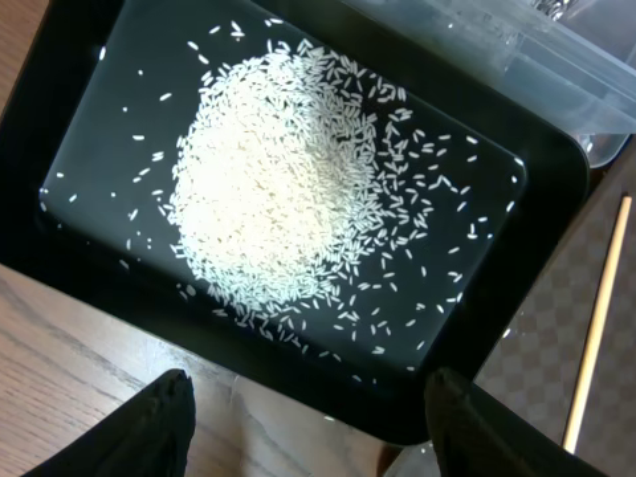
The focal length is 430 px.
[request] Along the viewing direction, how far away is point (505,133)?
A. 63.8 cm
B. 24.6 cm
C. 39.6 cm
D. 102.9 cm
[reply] B.
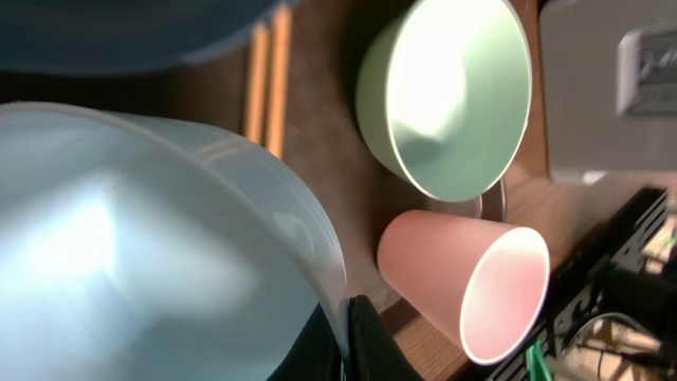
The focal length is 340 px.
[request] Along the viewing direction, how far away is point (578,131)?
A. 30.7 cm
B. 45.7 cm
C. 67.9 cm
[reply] A.
